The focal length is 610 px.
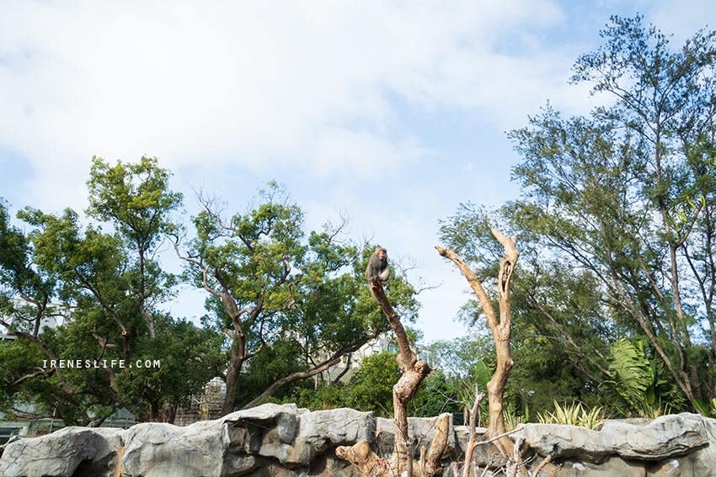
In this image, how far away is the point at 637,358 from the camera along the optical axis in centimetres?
1125

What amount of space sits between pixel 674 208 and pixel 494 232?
685 cm

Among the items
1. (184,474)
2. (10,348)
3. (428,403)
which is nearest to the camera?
(184,474)

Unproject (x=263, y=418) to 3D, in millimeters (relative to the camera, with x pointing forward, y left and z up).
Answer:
(7957, 1242, -2362)

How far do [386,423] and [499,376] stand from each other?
2.92 meters

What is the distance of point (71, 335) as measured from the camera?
1309 centimetres

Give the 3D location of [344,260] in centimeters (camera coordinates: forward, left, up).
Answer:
(1628, 37, -59)

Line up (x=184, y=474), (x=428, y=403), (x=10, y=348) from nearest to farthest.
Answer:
1. (x=184, y=474)
2. (x=10, y=348)
3. (x=428, y=403)

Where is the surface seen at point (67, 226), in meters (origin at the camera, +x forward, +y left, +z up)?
(12.43, 5.94, 0.24)

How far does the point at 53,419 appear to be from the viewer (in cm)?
1359

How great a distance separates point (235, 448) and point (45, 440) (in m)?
2.22

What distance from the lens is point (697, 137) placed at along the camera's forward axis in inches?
475

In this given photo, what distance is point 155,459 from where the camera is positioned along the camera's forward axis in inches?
292

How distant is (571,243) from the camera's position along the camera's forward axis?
42.0ft

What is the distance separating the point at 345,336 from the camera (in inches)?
611

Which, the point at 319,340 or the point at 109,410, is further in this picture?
the point at 319,340

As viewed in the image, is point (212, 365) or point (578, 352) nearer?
point (578, 352)

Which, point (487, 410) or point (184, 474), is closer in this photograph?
point (184, 474)

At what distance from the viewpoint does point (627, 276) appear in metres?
12.5

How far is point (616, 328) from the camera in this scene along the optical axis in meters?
14.0

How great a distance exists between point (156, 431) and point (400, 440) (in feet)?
14.9

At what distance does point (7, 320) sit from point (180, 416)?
480 centimetres

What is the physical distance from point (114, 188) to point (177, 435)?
7662 millimetres
